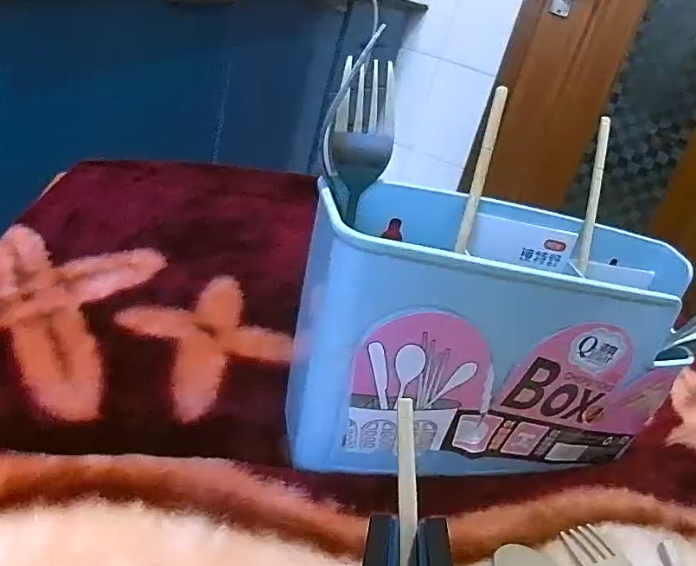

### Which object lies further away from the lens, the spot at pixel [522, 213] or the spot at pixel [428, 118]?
spot at pixel [428, 118]

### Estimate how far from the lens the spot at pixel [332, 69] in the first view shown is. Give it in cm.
118

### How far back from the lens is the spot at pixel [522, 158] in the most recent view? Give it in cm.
138

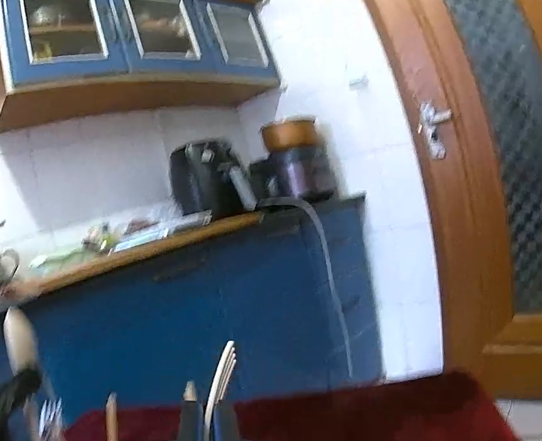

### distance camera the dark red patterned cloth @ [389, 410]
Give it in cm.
37

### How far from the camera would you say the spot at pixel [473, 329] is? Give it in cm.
119

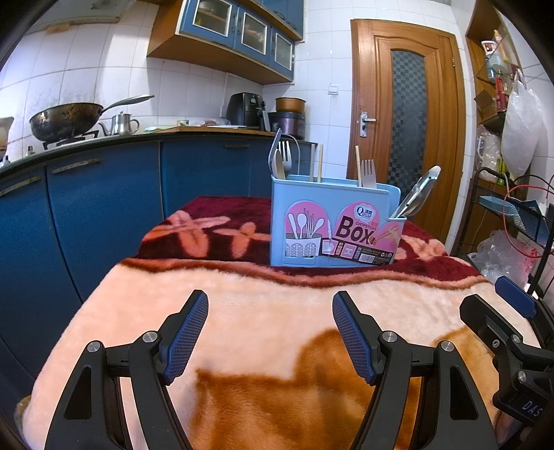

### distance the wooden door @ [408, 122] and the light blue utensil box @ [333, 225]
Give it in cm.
140

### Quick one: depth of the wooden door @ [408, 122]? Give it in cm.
107

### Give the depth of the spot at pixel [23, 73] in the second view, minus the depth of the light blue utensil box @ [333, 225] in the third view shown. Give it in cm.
59

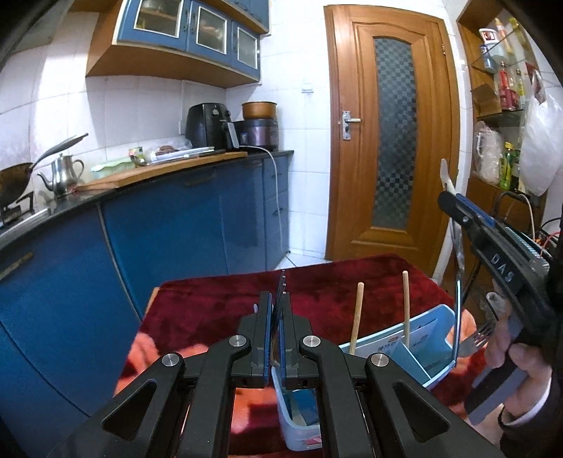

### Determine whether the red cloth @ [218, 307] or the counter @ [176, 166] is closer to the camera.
red cloth

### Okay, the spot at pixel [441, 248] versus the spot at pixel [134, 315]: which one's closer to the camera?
spot at pixel [134, 315]

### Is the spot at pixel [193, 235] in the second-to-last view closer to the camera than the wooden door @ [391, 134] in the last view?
yes

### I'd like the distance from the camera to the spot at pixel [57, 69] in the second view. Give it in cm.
91

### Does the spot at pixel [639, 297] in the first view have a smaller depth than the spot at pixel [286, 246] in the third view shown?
yes

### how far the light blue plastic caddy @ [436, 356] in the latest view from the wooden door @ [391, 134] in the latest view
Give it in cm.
127

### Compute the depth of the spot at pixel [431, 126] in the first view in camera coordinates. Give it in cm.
155

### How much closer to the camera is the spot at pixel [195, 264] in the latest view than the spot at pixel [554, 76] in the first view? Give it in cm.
50

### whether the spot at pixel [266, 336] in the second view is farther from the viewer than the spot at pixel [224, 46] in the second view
no

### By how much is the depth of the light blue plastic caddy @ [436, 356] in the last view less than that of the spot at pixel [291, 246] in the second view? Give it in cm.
100

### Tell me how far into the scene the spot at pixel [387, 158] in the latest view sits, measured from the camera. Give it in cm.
113

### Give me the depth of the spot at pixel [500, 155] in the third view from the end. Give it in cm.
107

